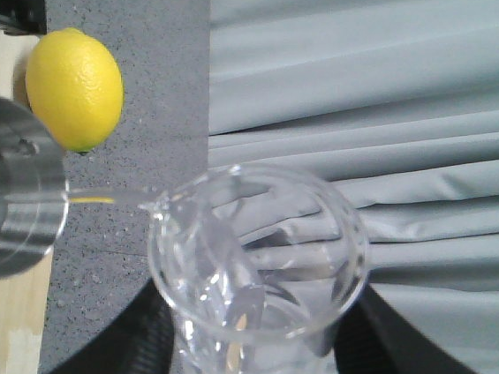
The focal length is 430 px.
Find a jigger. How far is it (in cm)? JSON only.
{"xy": [17, 156], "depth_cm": 12.2}
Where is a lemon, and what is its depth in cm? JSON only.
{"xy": [73, 77], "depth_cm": 28.7}
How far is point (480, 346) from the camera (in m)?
0.55
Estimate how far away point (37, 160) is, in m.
0.12
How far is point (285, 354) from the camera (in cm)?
10.5
